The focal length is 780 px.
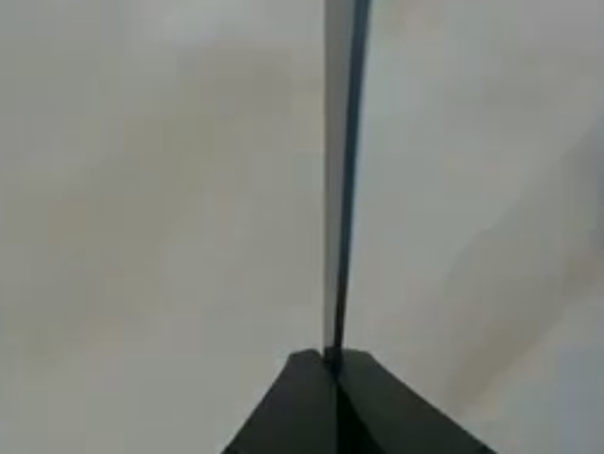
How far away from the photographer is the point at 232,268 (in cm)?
17.8

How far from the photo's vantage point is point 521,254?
200mm

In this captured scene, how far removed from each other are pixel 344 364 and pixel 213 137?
0.080 metres

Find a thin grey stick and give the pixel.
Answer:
(340, 94)

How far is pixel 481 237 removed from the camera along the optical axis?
195 mm

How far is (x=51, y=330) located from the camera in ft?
0.559

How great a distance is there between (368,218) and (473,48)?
1.79 inches

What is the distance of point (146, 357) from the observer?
0.178 m

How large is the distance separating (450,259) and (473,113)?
3.6cm

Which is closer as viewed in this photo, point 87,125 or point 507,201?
point 87,125

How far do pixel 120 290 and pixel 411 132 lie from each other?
7.6 centimetres

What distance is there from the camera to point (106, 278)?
17.1 cm

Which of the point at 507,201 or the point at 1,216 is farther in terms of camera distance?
the point at 507,201

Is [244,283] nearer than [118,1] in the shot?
No

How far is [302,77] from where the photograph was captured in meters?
0.171

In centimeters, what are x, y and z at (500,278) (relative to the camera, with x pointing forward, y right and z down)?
(20.0, 5.0, 1.3)

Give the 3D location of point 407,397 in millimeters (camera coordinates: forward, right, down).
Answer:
(90, 12, 20)

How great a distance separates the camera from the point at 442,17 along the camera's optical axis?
0.176m
